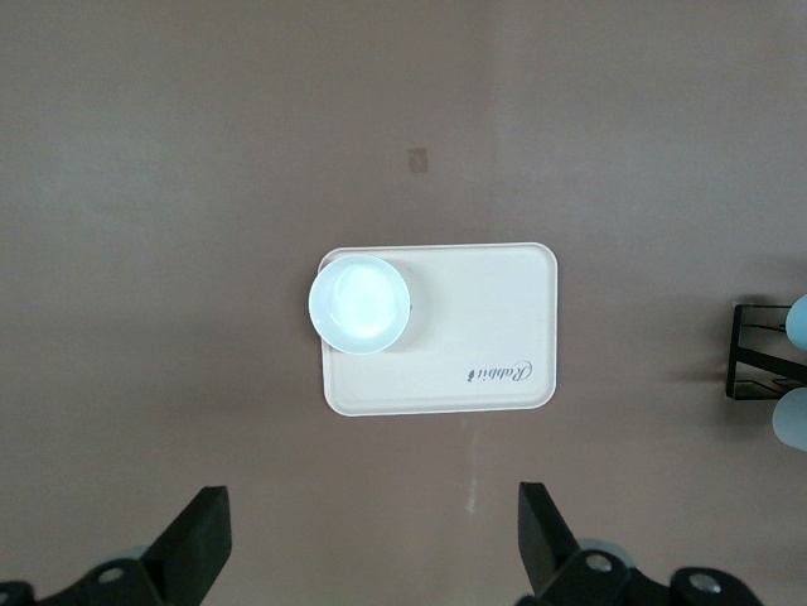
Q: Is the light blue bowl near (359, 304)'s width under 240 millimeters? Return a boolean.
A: True
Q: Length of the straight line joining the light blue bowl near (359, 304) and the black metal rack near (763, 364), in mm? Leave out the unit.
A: 512
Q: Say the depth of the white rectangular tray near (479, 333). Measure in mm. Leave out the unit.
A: 642
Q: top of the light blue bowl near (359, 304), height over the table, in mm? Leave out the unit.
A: 44
